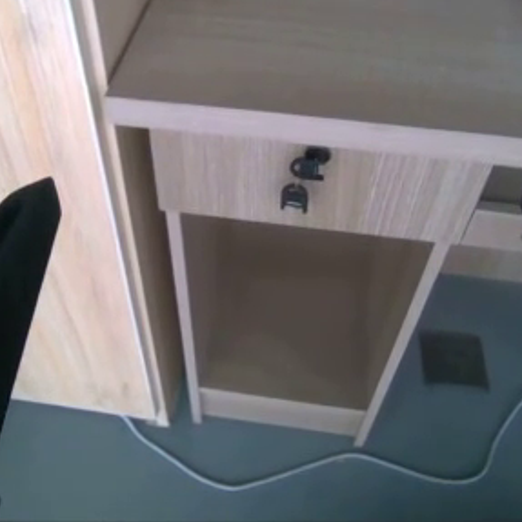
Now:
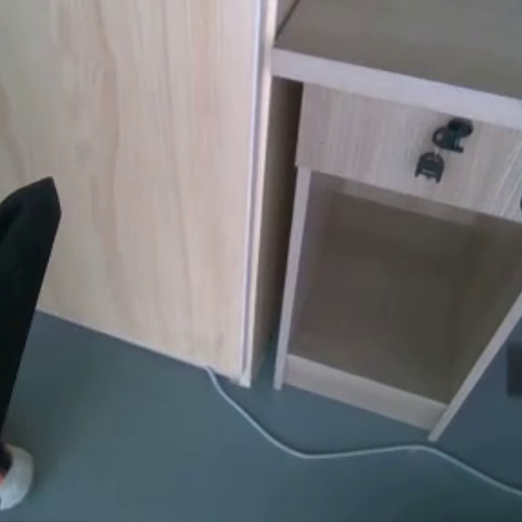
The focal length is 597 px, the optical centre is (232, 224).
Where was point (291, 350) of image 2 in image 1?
[203, 384]
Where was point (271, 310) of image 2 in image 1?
[176, 346]
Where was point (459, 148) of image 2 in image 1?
[319, 176]
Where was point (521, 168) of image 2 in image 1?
[384, 188]
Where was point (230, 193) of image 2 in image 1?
[97, 246]
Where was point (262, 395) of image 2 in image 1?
[182, 434]
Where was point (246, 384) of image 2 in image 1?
[164, 424]
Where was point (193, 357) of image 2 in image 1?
[102, 408]
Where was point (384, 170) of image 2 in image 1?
[251, 204]
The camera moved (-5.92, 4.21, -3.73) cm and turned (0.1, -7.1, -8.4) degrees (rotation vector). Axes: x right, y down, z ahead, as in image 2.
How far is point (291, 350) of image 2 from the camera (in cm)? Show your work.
Match in image 1: (203, 384)
Lens distortion: small
Without the rotation = (203, 384) rotated by (-0.1, 7.1, 8.4) degrees = (254, 384)
Shift in x = 254 − 291 = -37 px
Pixels from centre = 254 − 232 = 22 px
Depth = (focal length × move right − pixels from centre × move ahead) / shift = (597 × (-5.92) − 22 × (-3.73)) / (-37) = (-3534.24 − (-82.06)) / (-37) = -3452.18 / (-37) = 93.3 cm
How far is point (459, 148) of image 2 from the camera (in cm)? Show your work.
Match in image 1: (319, 176)
Lens distortion: small
Without the rotation = (319, 176) rotated by (-0.1, 7.1, 8.4) degrees = (402, 195)
Shift in x = 402 − 459 = -57 px
Pixels from centre = 402 − 232 = 170 px
Depth = (focal length × move right − pixels from centre × move ahead) / shift = (597 × (-5.92) − 170 × (-3.73)) / (-57) = (-3534.24 − (-634.1)) / (-57) = -2900.14 / (-57) = 50.9 cm
